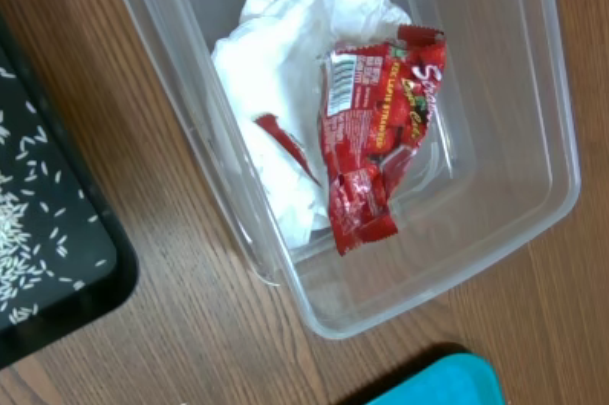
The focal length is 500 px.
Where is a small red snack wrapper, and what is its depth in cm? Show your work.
Location: (384, 77)
Edges: (365, 241), (387, 42)
Span in the image = √((387 - 365)² + (241 - 42)²) = 200 px
Physical span ≈ 11.2 cm
Depth = focal length × physical span / span in the image = 500 × 11.2 / 200 = 28.0 cm
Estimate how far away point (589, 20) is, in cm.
39.5
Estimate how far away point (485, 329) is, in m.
0.43
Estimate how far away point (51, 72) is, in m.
0.27
